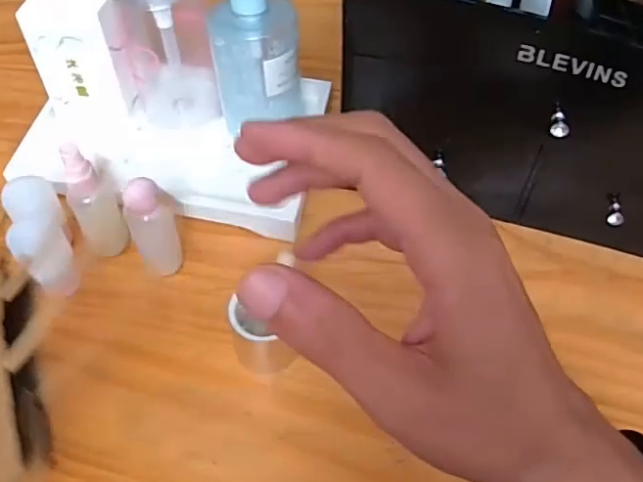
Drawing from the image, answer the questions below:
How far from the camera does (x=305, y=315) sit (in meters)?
0.177

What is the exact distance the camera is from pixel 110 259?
44.0cm

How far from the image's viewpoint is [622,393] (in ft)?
1.289

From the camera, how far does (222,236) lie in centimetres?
44.5

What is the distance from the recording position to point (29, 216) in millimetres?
375

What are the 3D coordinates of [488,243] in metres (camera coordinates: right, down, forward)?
(0.051, 0.000, 0.178)

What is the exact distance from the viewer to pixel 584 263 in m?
0.467

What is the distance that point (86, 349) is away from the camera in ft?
1.295

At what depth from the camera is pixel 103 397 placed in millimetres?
377

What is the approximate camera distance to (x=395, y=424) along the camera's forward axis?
178 millimetres
